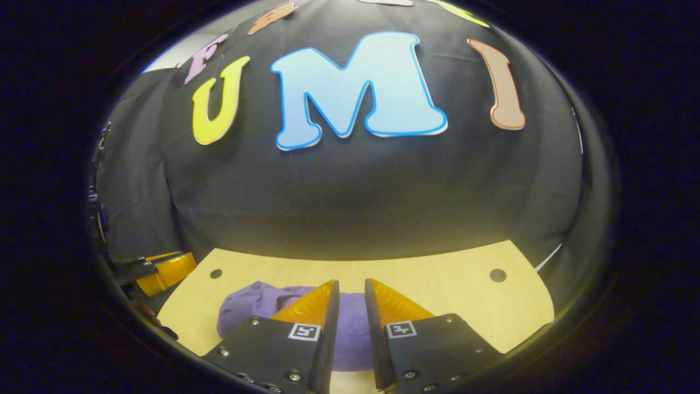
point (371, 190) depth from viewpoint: 0.378 metres.
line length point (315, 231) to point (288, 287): 0.184 metres.
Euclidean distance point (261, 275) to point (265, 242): 0.126 metres.
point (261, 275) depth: 0.432 metres.
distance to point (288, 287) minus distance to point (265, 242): -0.136 metres.
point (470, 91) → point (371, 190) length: 0.353 metres.
